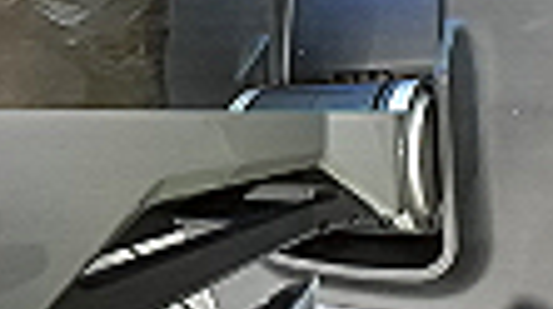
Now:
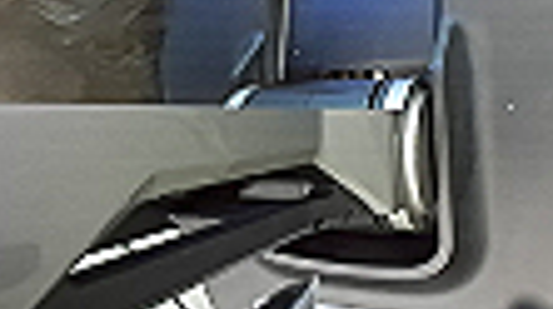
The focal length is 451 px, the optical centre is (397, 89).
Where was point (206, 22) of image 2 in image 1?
[213, 20]
